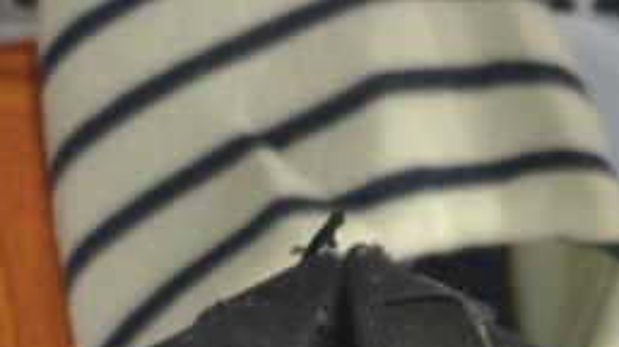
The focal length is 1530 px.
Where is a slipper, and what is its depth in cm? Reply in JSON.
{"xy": [309, 61], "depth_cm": 27.3}
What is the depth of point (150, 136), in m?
0.283
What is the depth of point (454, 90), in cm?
27.3
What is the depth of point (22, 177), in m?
0.324
